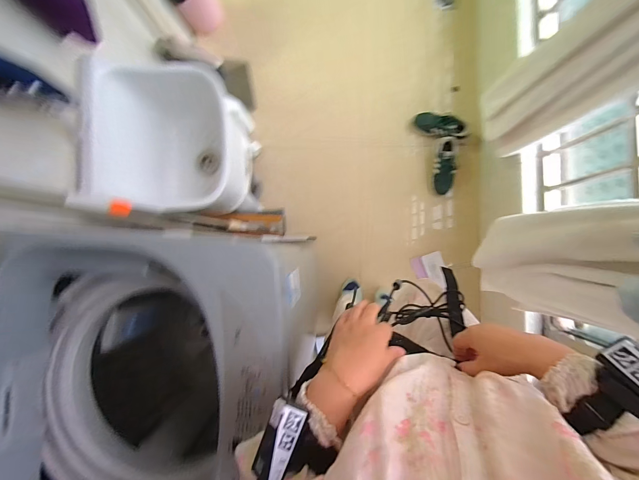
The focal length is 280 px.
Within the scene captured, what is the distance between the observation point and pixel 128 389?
2.751 feet

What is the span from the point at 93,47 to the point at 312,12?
1117 millimetres

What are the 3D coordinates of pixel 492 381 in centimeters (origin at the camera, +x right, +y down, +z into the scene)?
(19.1, 15.5, 31.3)

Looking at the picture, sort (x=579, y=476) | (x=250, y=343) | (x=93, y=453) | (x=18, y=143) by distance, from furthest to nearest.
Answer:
(x=18, y=143)
(x=93, y=453)
(x=250, y=343)
(x=579, y=476)

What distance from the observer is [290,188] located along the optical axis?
1307 mm

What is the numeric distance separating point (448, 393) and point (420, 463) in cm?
11.3

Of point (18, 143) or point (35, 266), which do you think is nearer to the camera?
point (35, 266)

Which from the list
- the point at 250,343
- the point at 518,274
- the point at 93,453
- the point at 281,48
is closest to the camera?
the point at 250,343

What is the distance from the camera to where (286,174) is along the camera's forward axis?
1.290 metres

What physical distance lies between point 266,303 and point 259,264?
60 millimetres

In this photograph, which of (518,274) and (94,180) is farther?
(518,274)

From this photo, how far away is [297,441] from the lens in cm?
26.9

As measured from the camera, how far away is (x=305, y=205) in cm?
132.0

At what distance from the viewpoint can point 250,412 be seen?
1.358 ft

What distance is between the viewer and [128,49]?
0.906 m

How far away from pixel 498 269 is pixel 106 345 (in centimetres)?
115.6

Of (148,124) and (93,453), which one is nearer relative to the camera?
(93,453)

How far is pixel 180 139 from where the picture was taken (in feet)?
3.262

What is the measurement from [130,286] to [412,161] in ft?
3.592

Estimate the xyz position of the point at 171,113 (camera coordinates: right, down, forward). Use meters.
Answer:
(-0.479, -0.409, 0.922)

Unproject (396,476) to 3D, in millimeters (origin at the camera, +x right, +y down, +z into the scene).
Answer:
(58, 179, 215)

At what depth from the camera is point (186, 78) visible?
2.681ft

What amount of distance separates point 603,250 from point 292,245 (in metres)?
1.004
